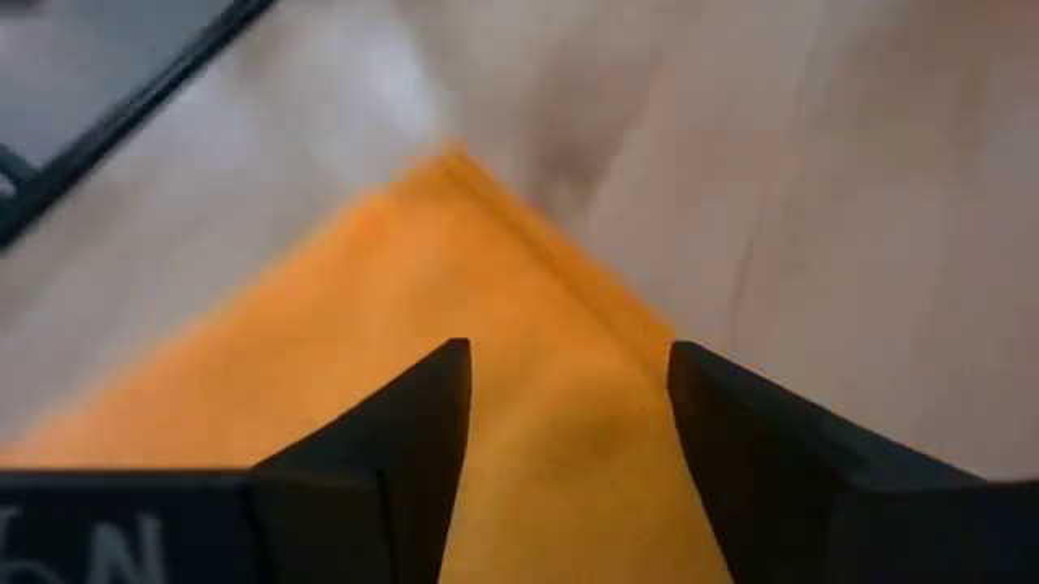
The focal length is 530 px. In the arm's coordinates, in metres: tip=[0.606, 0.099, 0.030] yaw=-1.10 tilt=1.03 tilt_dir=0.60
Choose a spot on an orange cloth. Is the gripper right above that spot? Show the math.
Orange cloth: pixel (434, 265)
Spot straight below the gripper: (583, 425)
Gap right in the picture ≈ -0.043 m
Gap up in the picture ≈ 0.054 m
Picture right, in the arm's axes = (cos(yaw), sin(yaw)) = (cos(-1.10), sin(-1.10)) = (0.454, -0.891)
Picture up, in the arm's axes = (-sin(yaw), cos(yaw)) = (0.891, 0.454)
Move = gap right * picture right + gap up * picture up = -0.043 * (0.454, -0.891) + 0.054 * (0.891, 0.454) = (0.029, 0.063) m
Goal = tip + move = (0.606, 0.099) + (0.029, 0.063) = (0.635, 0.162) m
Distance to move = sqrt(0.029^2 + 0.063^2) = 0.069 m
Lined up (within 0.02 m)? 0.069 >= 0.02, so no
